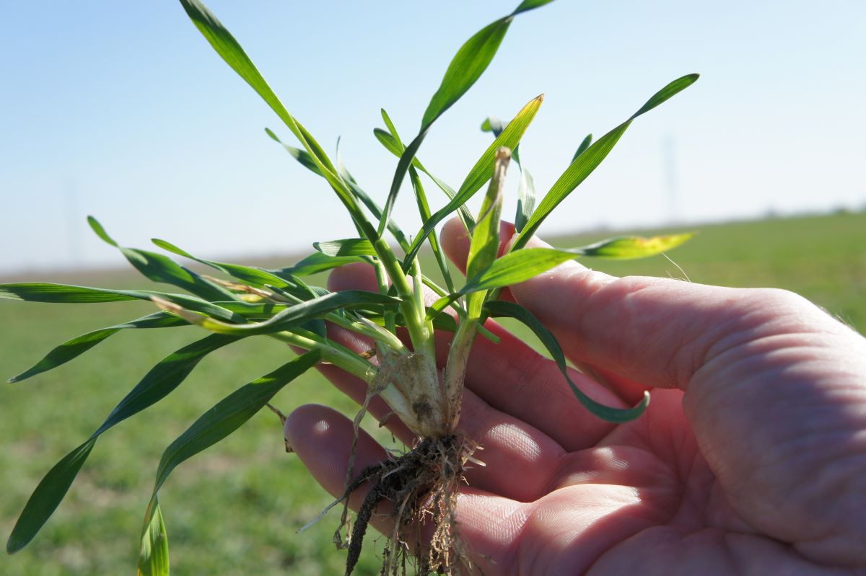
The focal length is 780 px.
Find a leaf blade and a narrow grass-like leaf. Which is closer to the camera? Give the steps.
Leaf blade: pixel (560, 362), depth: about 20.0 cm
Narrow grass-like leaf: pixel (287, 314), depth: about 17.3 cm
Comparison: 17.3 < 20.0
Closer: narrow grass-like leaf
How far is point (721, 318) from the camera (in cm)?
21.4
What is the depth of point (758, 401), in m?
0.20
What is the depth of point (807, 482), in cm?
19.0
